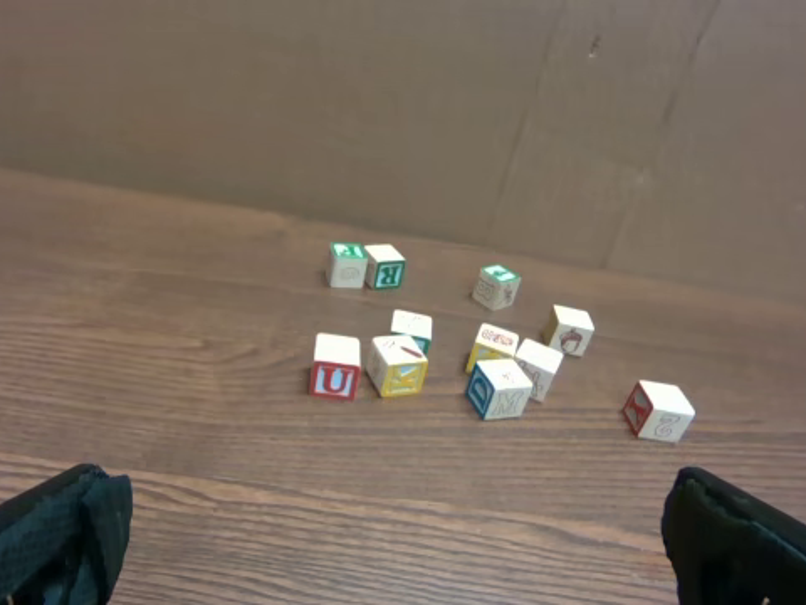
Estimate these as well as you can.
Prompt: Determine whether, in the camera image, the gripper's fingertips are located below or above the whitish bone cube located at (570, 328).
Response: The gripper's fingertips appear below the whitish bone cube located at (570, 328) in the camera image.

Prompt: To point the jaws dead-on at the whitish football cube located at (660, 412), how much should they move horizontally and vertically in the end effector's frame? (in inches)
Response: The gripper should go 7.7 inches right and 6.2 inches down.

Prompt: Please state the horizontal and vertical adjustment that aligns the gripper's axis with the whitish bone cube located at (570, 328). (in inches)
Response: The sideways and vertical offset from the gripper's axis to the whitish bone cube located at (570, 328) is 6.2 inches right and 5.6 inches down.

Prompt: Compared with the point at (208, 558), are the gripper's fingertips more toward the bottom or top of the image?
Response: The gripper's fingertips are nearer the top of the image than the point at (208, 558).

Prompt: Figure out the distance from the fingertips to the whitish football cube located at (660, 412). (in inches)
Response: Estimated at 13.4 inches.

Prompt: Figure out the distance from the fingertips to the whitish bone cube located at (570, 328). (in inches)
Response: Estimated at 15.2 inches.

